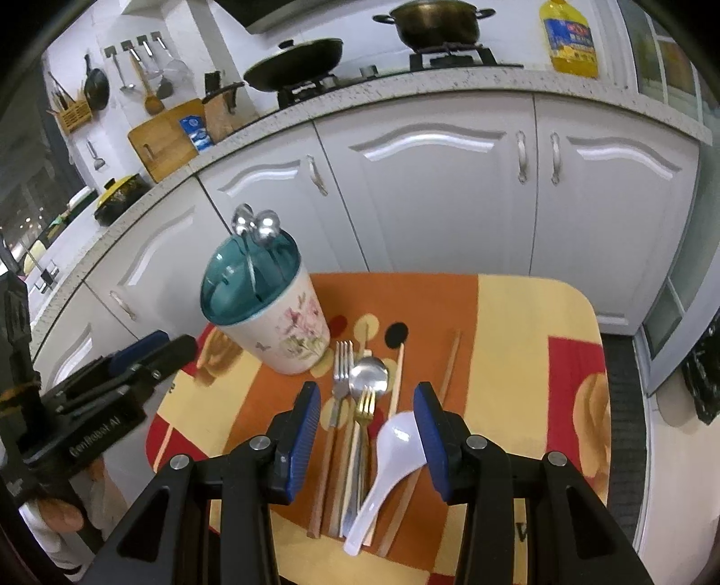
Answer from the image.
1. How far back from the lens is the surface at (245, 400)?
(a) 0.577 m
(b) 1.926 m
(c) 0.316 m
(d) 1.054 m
c
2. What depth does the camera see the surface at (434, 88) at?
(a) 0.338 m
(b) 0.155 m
a
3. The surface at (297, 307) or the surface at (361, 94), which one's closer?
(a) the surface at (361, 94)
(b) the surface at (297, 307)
b
